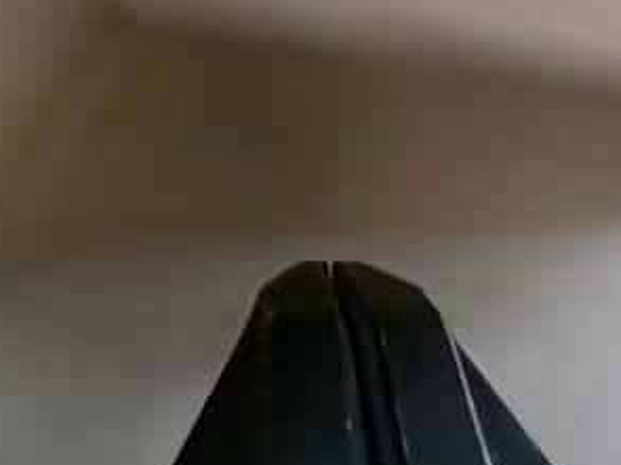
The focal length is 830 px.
Input: Depth reading at point (335, 285)? Roughly is fine. Say it as you would aloud.
Output: Seventy-eight millimetres
Input: From point (512, 419), how far is point (358, 329)? Roughly is fine. Say it as you would aloud.
Output: Fifteen millimetres
Input: What's the depth of point (449, 381) in this frame? Roughly is fine. Say it as you would aloud.
Output: Sixty-eight millimetres
Input: What is the depth value of point (512, 419)? Roughly is fine. Say it as you would aloud.
Output: Seventy millimetres
Input: Say the depth of point (365, 348). Roughly is fine. Say it as you would aloud.
Output: Seventy millimetres
Input: Let me know the depth of point (358, 329). Roughly is fine. Say it as you would aloud.
Output: Seventy-three millimetres
